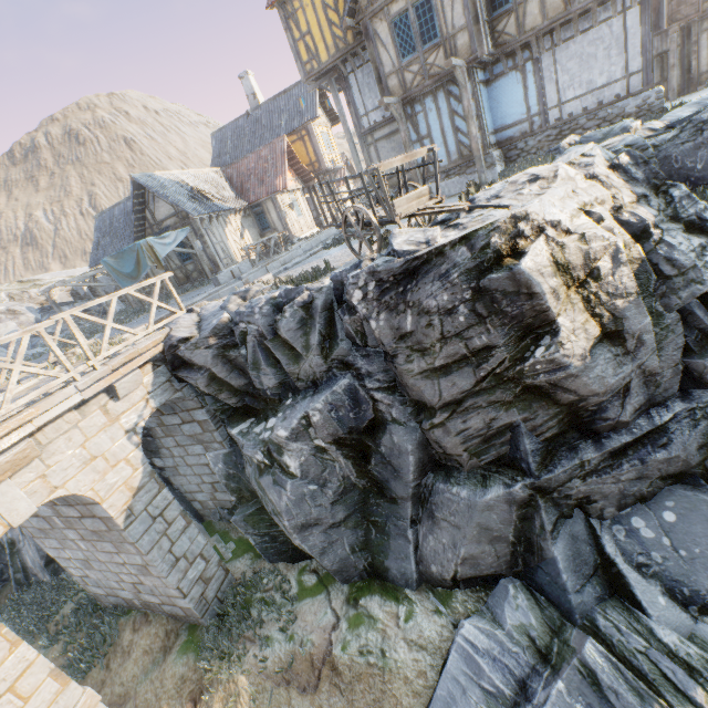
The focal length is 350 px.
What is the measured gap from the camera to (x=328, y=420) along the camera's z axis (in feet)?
23.0

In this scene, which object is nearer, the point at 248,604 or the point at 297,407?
the point at 297,407

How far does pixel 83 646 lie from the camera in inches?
355

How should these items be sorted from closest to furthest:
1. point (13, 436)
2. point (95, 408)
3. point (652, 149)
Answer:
point (13, 436) < point (95, 408) < point (652, 149)

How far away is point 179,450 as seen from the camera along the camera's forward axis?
1045 centimetres

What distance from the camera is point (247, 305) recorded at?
25.5 feet

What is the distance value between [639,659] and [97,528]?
10.2m

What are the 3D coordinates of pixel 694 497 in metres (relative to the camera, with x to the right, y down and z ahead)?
(6.41, 2.70, 6.67)

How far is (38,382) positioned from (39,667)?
6.13m

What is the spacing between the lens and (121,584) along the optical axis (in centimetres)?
858

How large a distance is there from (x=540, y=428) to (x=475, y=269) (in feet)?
10.8

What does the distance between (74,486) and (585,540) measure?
31.6 ft

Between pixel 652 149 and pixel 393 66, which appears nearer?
pixel 652 149

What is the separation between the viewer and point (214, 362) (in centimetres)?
783

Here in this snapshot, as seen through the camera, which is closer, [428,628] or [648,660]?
[648,660]

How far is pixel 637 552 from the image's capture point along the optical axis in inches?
267

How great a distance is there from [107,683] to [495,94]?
71.6ft

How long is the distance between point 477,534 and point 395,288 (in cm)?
495

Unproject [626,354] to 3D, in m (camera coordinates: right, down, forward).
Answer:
(4.78, 0.01, 6.21)

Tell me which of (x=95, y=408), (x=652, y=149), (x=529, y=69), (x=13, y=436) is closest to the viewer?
(x=13, y=436)

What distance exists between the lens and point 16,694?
17.2 ft

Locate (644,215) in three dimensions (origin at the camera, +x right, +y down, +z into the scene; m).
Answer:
(5.10, -2.44, 6.21)

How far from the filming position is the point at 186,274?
21.3 meters
